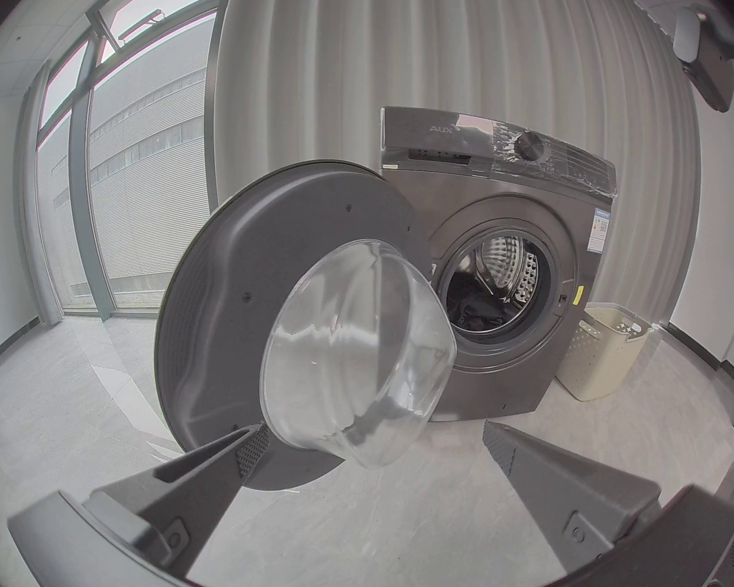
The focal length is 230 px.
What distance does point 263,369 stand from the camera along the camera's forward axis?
0.181 metres

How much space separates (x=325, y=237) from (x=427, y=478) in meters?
0.652

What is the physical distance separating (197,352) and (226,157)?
1.006m

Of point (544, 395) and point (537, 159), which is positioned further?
point (544, 395)

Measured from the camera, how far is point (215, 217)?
0.480 feet

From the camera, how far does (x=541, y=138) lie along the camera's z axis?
34.4cm

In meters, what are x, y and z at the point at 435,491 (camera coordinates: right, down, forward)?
(0.178, 0.514, 0.456)

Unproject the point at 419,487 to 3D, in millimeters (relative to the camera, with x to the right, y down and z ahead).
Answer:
(137, 507, 471)

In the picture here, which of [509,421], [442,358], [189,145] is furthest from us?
[189,145]

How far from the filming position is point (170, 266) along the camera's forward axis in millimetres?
1193

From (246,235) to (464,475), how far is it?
732mm

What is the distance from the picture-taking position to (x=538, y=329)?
20.48 inches

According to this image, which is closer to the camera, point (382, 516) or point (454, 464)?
point (382, 516)

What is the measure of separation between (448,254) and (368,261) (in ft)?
0.889

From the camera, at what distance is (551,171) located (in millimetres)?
360

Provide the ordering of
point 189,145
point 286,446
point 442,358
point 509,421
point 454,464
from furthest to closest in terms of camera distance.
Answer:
point 189,145
point 509,421
point 454,464
point 442,358
point 286,446

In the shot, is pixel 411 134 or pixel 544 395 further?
pixel 544 395

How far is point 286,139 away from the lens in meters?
0.826

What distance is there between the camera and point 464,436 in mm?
612

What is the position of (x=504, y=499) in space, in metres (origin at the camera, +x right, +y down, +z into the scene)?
(0.364, 0.538, 0.402)

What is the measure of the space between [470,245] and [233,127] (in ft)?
3.327

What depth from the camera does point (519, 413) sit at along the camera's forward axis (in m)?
0.644

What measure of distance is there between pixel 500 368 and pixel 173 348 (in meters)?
0.696
